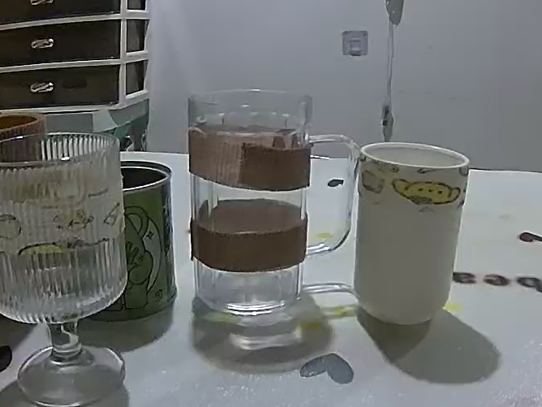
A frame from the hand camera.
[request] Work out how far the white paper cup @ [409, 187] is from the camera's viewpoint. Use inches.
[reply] 12.6 inches
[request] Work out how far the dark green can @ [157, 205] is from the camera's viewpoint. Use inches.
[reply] 13.6 inches
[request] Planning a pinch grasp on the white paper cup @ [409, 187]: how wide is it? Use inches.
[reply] 2.3 inches
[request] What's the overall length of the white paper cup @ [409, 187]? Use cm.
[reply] 11.0 centimetres
